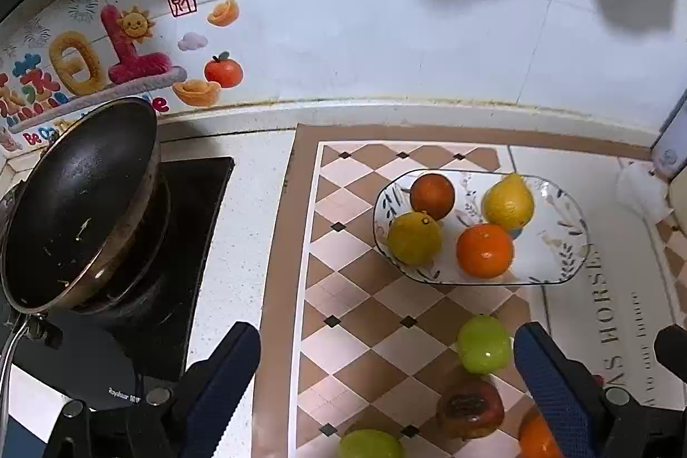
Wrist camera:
toward the dark red persimmon, the camera-relative depth direction for the white patterned plate located at column 560, row 234: closer
In the photo, the white patterned plate located at column 560, row 234 appears, relative to the yellow fruit located at column 415, row 238, more to the right.
the on-screen vertical direction for getting the yellow fruit located at column 415, row 238 to the dark red persimmon is down
camera-frame move from the dark red persimmon located at column 469, row 409 to the yellow pear located at column 507, row 202: 6.6 cm right, 19.1 cm up and 11.0 cm forward
